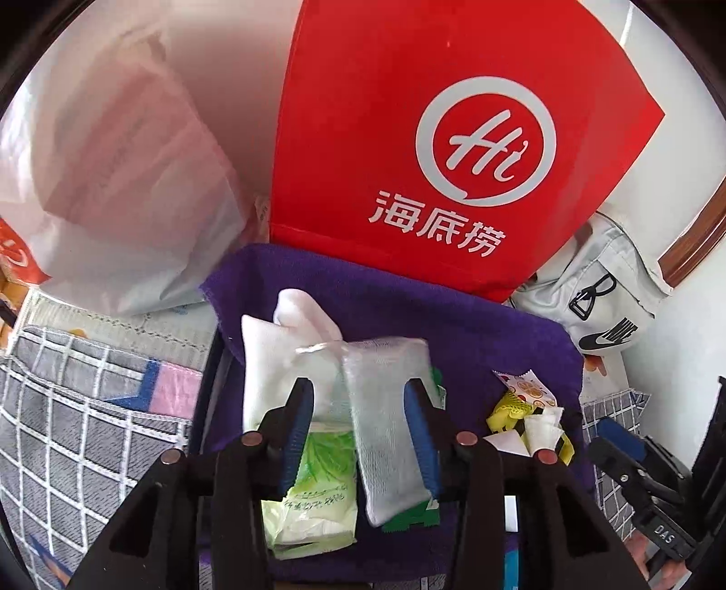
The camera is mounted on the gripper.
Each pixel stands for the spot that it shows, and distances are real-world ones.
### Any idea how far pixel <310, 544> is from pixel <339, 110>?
Estimated: 23.0 centimeters.

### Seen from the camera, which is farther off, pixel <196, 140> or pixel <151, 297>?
Pixel <151, 297> is further.

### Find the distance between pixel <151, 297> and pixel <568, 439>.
The distance is about 37.4 centimeters.

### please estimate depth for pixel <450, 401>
Approximately 20.9 centimeters.

